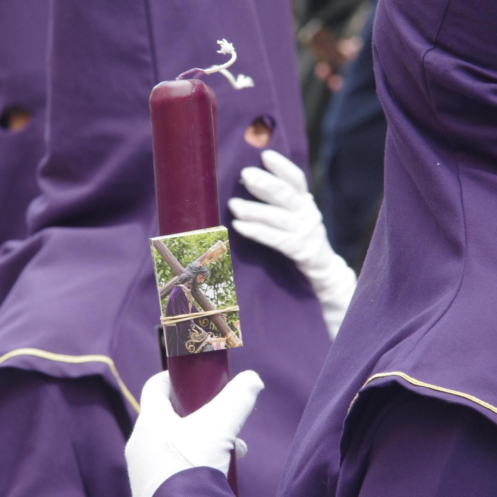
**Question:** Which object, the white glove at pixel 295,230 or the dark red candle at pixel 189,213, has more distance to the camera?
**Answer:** the white glove

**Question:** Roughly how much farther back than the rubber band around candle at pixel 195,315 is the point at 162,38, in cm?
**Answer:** approximately 30.8 cm

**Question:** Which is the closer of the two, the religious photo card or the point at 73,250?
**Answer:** the religious photo card

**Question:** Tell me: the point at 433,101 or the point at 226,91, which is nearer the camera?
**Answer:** the point at 433,101

